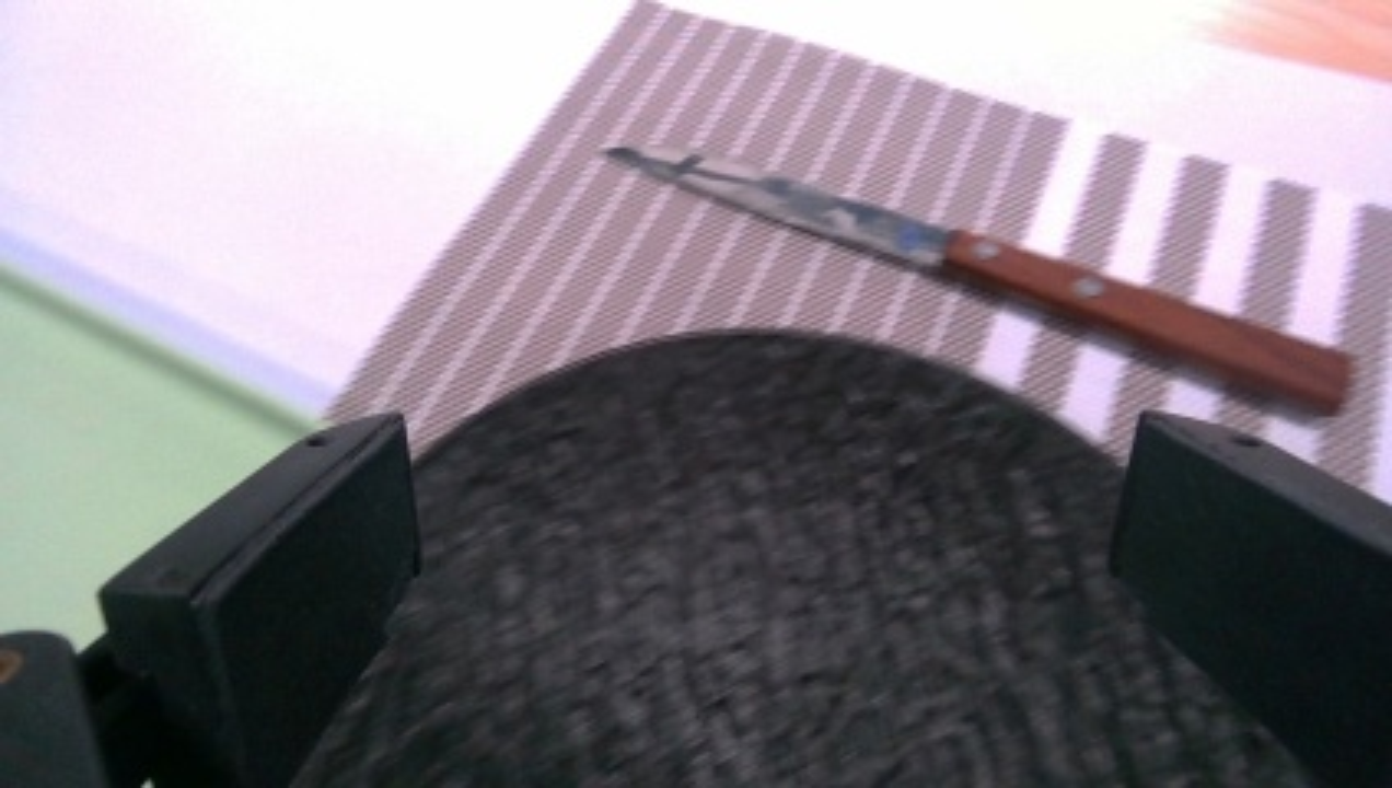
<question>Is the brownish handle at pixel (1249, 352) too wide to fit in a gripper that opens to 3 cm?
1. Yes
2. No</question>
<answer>2. No</answer>
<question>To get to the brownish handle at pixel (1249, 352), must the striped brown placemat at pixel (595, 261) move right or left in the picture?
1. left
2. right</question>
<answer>2. right</answer>
